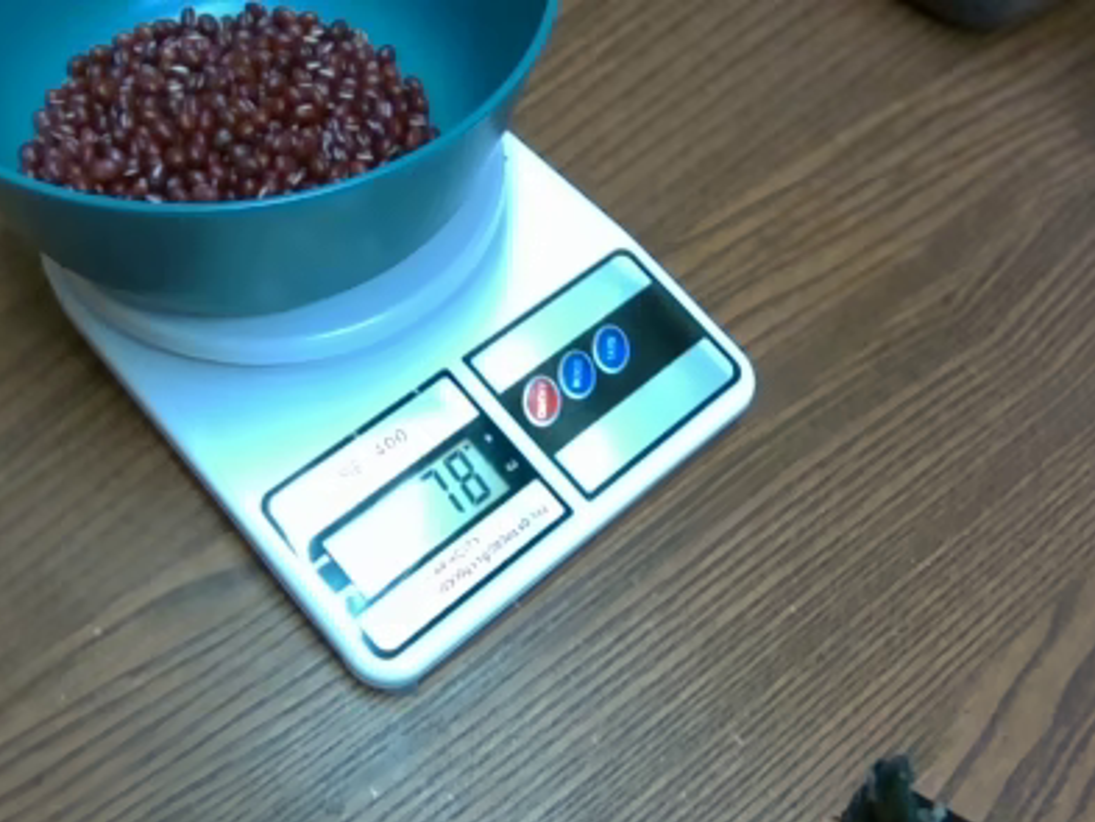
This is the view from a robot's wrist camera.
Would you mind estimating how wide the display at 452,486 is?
about 2.0 cm

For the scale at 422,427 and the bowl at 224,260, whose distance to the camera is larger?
the scale

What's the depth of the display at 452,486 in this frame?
about 25.0 cm

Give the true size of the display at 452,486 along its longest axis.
about 5.1 cm

